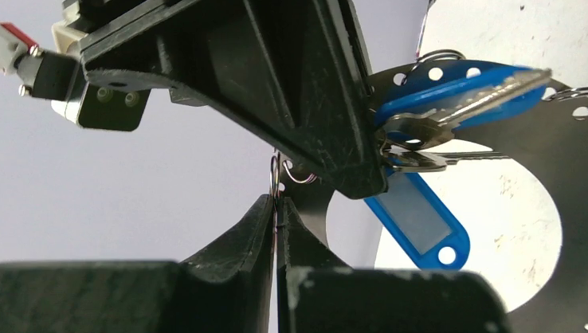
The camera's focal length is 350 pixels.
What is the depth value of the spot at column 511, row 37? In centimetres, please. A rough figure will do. Seen from the camera, the spot at column 511, row 37 lies at a depth of 50 centimetres.
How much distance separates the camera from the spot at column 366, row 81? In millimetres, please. Seen from the camera, the spot at column 366, row 81 lies at a depth of 123 millimetres.
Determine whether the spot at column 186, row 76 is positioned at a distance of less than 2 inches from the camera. No.
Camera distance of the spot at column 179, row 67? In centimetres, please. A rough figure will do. The camera sees the spot at column 179, row 67 at a depth of 12 centimetres.
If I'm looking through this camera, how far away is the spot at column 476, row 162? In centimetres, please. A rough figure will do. From where the picture was taken, the spot at column 476, row 162 is about 50 centimetres away.
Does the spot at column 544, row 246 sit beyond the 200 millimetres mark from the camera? Yes.
